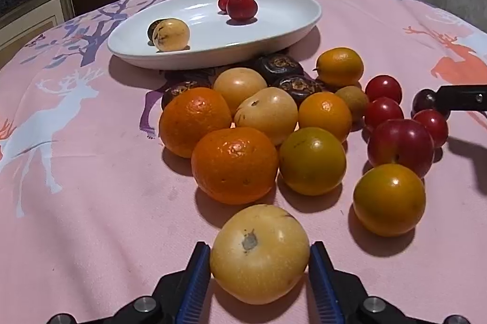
Along the image's vertical axis, the white plate at (287, 14) is displaced from the big yellow fruit at (261, 250) in this direction: up.
the big yellow fruit at (261, 250) is the destination; in depth from the camera, the white plate at (287, 14) goes closer
